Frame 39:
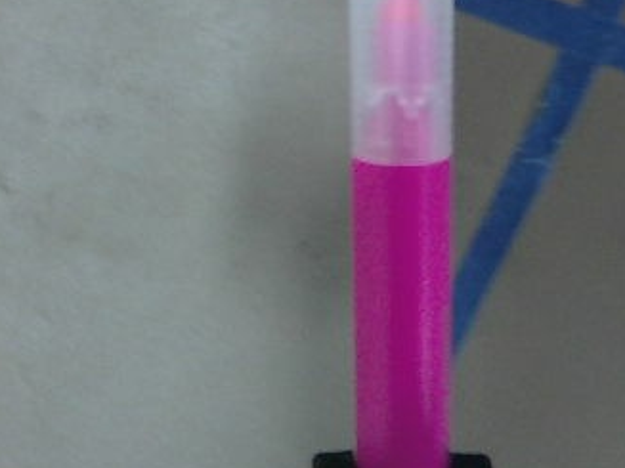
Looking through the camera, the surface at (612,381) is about 0.237 metres away.
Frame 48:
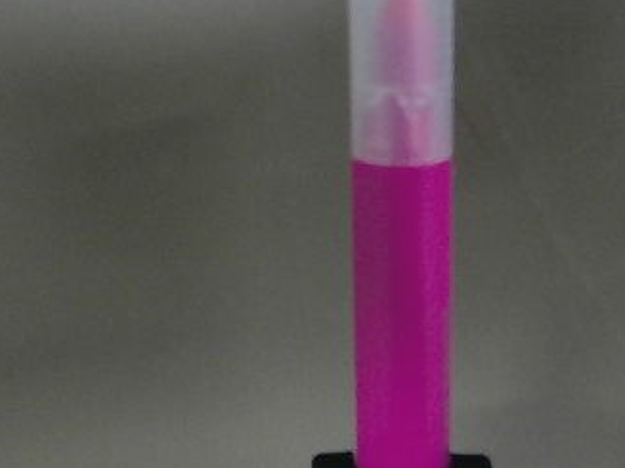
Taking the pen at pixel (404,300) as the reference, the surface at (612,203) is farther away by 0.072 metres.
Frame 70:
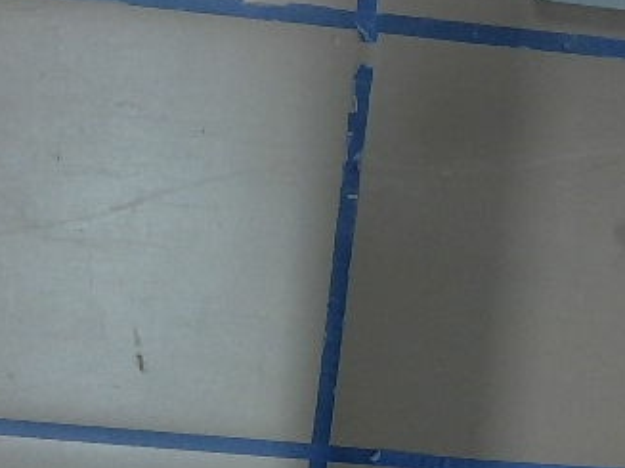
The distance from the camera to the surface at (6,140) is 0.460 metres.
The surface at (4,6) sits 0.443 metres from the camera.
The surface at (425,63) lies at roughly 0.452 metres from the camera.
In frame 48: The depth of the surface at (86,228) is 0.228 metres.
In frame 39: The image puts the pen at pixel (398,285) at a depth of 0.138 metres.
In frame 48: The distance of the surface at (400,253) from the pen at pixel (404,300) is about 0.008 metres.
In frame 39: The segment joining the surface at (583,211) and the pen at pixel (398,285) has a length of 0.100 metres.
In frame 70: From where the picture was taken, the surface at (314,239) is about 0.476 metres away.
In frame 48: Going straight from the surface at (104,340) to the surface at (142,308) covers 0.014 metres.
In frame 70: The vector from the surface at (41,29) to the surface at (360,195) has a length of 0.184 metres.
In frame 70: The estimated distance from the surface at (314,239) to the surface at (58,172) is 0.139 metres.
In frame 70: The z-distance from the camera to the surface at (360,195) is 0.470 metres.
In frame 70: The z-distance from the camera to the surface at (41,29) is 0.446 metres.
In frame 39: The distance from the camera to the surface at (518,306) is 0.230 metres.
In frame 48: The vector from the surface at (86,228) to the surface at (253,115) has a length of 0.053 metres.
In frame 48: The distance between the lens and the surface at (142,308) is 0.231 metres.
